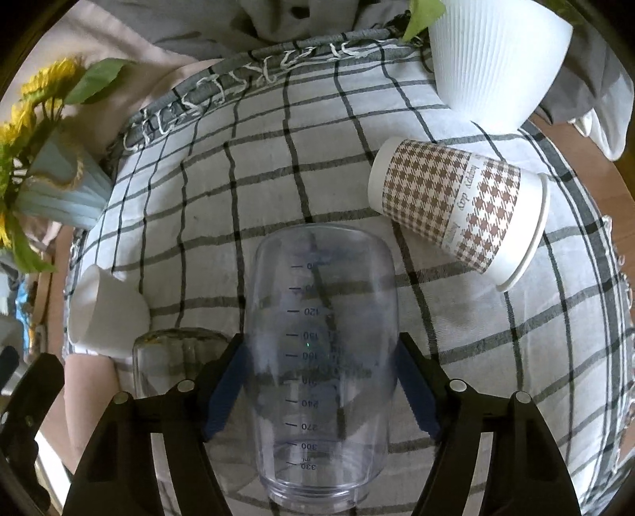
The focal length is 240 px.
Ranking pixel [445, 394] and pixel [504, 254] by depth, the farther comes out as pixel [504, 254].
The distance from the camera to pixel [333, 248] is 10 centimetres.
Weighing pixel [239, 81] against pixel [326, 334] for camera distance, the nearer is pixel [326, 334].
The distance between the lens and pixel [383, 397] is 9 centimetres.
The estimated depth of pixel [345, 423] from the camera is 8 centimetres.
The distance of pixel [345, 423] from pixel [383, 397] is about 2 centimetres.
